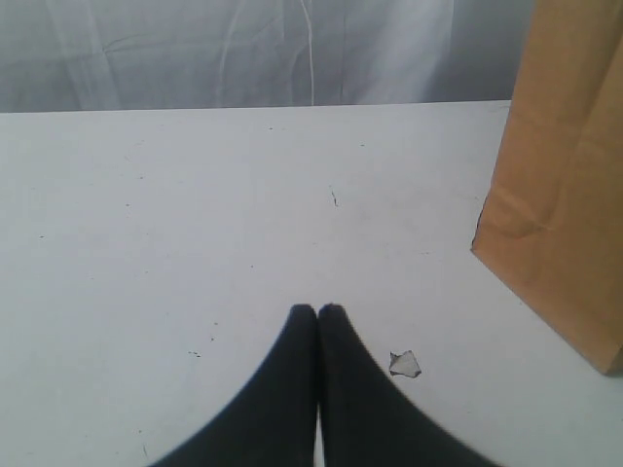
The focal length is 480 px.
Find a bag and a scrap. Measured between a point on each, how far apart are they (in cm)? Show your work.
Bag: at (565, 195), depth ≈ 31.3 cm
Scrap: at (404, 365), depth ≈ 31.9 cm
Offset across the image ≈ 15.2 cm
Depth offset = 31.9 − 31.3 = 0.6 cm
Distance = √(offset across the image² + depth offset²) = √(15.2² + 0.6²) = 15.2 cm
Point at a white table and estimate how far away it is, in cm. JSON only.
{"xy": [196, 195], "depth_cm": 49.9}
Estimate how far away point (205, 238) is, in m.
0.435
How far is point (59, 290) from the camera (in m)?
0.376
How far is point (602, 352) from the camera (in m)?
0.315
